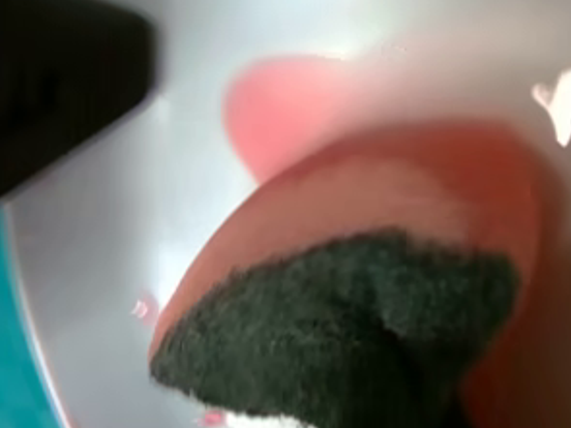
What's the camera's distance to the spot at (302, 264) in millimetres? Roughly is fine. Leave out the unit. -> 81
Does the camera see the spot at (486, 409) at a greater distance than the spot at (467, 351)? Return a boolean. -> true
How far does the pink sponge seen at (370, 214) lie from the point of view of this shot in millimetres? Roughly is fine. Leave out the unit. -> 81
Is the spot at (171, 401) nearer than 300 mm to the camera or not? Return a boolean. -> true
What's the range from the camera to the spot at (95, 175) in millimetres? Roughly is fine. Leave out the unit. -> 127
I want to know how far the spot at (337, 122) is from the camera. Report lengths in millimetres. Roughly is fine. Leave out the unit. -> 95
Give me the depth of the spot at (316, 283). Report lengths in millimetres. Roughly is fine. Leave out the unit. -> 79
